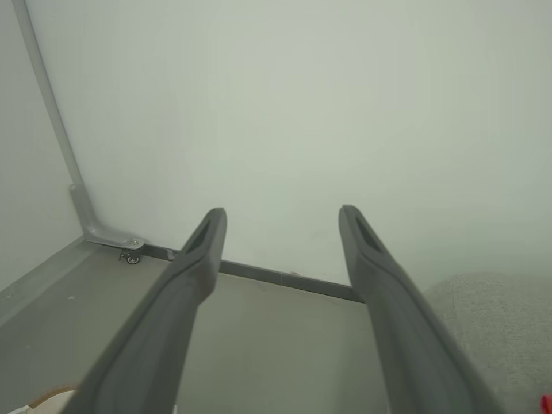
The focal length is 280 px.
how far away is the spot at (271, 96) from the camera in this shot
59.8 centimetres.
What's the distance to the spot at (102, 65) from the camera position?
67.8 centimetres.
Can you tell how far the spot at (282, 104) is from the camera?
59.9 centimetres.
How far is it from the spot at (393, 200) over to the spot at (271, 96)?
34.5 centimetres.
distance the spot at (102, 65) and the spot at (416, 188)
79.0 centimetres.
Tell me the distance from the camera to the spot at (393, 200).
63.1 centimetres.
